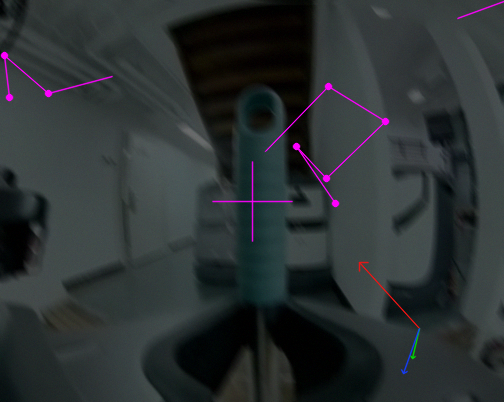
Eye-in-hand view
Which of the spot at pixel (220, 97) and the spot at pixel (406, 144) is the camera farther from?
the spot at pixel (406, 144)

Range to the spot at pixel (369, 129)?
about 72 centimetres

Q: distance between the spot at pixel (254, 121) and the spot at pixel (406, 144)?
about 720 centimetres

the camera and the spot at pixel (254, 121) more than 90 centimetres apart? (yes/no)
yes

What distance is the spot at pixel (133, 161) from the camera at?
about 231 centimetres

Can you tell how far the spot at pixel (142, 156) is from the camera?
about 249 centimetres

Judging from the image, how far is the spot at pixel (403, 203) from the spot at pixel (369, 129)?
about 56 centimetres

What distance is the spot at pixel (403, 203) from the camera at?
about 87 centimetres

